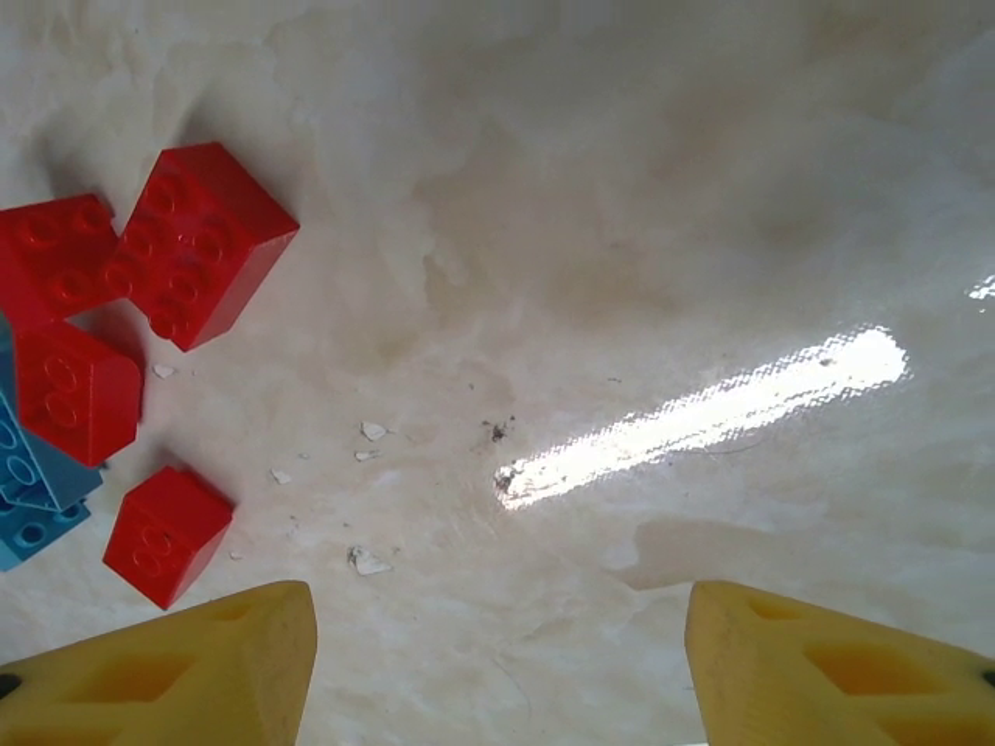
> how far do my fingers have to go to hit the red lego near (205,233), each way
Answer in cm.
Left 7 cm, then up 4 cm, then forward 8 cm.
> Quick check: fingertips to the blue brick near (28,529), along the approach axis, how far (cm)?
About 13 cm.
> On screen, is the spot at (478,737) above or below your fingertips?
Below.
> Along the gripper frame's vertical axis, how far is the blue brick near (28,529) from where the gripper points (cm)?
Down 9 cm.
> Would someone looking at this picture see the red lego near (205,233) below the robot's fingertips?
No.
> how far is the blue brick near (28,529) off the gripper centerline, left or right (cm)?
Left 19 cm.
